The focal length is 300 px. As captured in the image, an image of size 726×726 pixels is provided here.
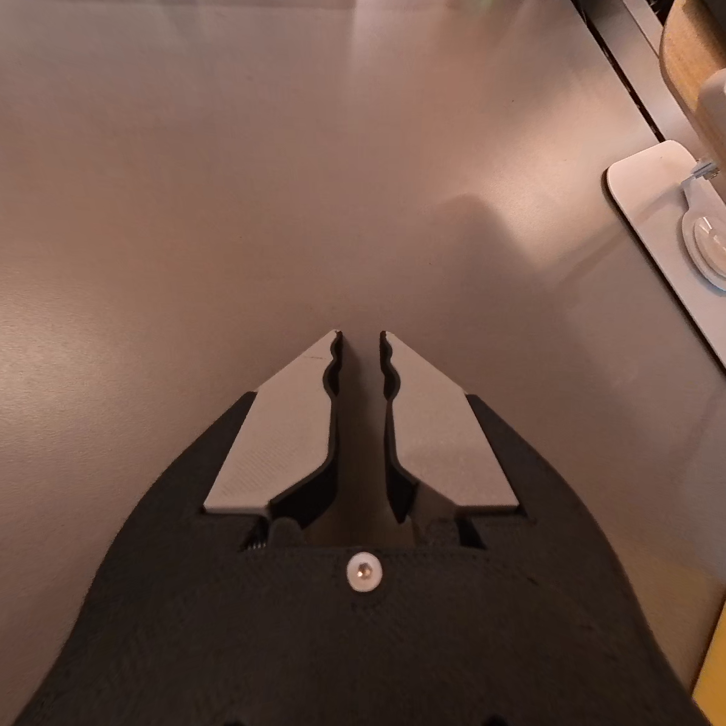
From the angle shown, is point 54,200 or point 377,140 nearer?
point 54,200

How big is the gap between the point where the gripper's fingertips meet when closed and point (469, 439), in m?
0.09

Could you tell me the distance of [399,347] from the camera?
11.9 cm

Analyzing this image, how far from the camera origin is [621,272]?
9.59 inches

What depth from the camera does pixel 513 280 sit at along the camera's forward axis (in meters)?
0.20

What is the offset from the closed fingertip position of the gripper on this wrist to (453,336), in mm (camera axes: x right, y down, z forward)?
(54, -1, 26)

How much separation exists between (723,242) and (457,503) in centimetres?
41.5

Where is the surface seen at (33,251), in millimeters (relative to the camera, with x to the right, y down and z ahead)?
(-133, -45, 123)

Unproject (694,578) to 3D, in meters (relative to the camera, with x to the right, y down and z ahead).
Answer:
(0.208, 0.135, 0.191)

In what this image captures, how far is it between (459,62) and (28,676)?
0.41m

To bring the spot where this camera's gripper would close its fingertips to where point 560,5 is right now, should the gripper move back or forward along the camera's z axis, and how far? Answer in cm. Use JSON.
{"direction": "forward", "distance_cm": 16.4}

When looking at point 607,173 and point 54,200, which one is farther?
point 607,173

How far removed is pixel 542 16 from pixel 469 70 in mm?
153

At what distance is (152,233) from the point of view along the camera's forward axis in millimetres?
140

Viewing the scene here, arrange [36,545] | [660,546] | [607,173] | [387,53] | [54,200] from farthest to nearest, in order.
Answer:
1. [607,173]
2. [387,53]
3. [660,546]
4. [54,200]
5. [36,545]

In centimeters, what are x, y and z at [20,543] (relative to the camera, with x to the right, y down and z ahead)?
(-11.5, 6.1, 10.3)

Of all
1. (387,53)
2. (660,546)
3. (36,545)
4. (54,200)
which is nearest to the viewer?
(36,545)

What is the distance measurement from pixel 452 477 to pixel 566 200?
0.27 metres

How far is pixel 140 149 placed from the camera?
5.78 inches

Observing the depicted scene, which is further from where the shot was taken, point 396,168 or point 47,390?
point 396,168

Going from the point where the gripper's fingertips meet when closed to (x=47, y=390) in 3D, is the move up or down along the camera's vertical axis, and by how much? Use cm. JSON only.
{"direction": "down", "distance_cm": 2.5}

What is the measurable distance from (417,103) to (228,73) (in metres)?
0.12

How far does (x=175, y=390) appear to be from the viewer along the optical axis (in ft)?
0.42

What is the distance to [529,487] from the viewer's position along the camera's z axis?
68 mm

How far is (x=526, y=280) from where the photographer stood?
208 millimetres

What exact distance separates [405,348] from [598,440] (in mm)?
163

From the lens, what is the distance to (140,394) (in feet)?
0.41
